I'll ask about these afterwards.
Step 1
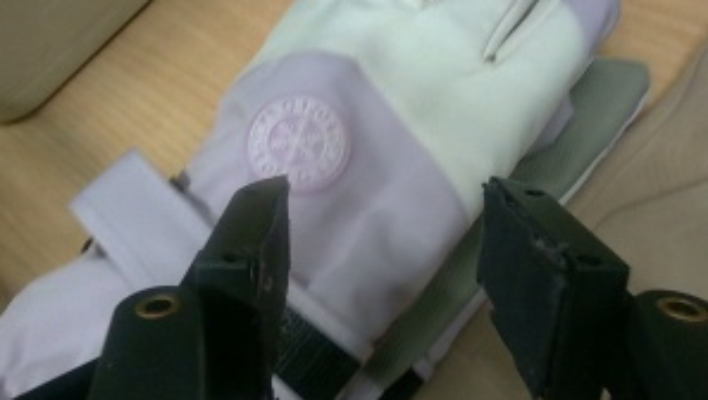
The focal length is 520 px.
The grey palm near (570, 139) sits 7.9 inches from the camera.
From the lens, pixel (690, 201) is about 7.7 inches away.
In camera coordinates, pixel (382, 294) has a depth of 5.8 inches.
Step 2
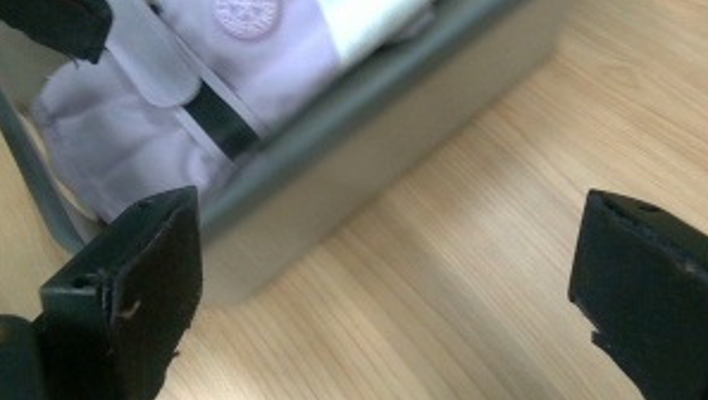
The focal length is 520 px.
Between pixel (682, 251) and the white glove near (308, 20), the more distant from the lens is the white glove near (308, 20).
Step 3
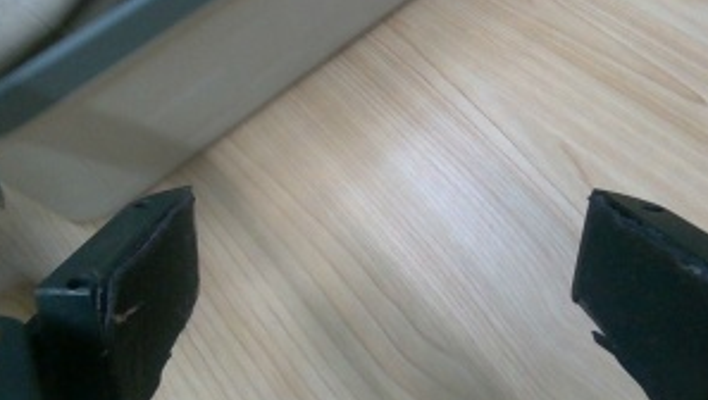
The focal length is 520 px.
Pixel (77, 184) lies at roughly 7.8 inches from the camera.
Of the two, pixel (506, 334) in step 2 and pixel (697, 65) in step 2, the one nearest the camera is pixel (506, 334) in step 2.
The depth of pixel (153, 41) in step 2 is 8.8 inches.
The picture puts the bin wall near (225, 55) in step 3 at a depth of 8.0 inches.
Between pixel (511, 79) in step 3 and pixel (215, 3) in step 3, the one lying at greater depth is pixel (511, 79) in step 3.
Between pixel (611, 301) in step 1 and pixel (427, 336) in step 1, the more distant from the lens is pixel (427, 336) in step 1.
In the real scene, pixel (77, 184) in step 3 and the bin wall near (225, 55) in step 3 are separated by 3.0 inches, point to point.
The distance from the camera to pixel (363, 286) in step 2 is 9.6 inches.
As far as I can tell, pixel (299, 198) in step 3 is 8.8 inches from the camera.
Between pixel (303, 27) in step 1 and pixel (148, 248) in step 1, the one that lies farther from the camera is pixel (303, 27) in step 1.
